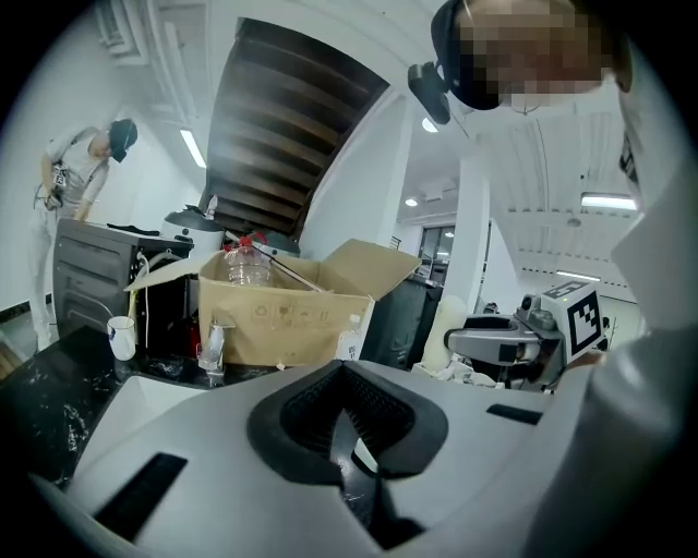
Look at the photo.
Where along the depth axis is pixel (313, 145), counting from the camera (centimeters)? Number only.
141.0
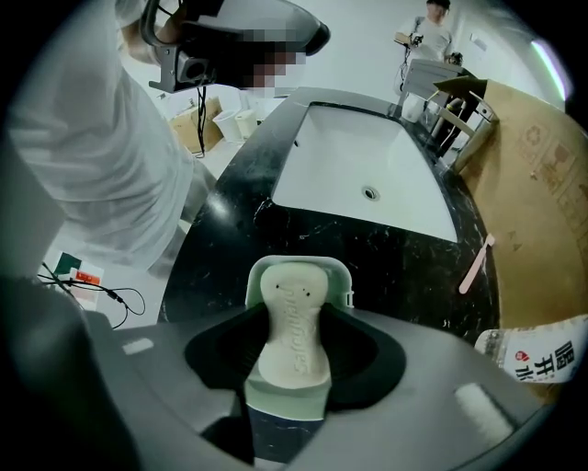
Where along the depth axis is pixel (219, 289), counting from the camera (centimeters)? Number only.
12.2
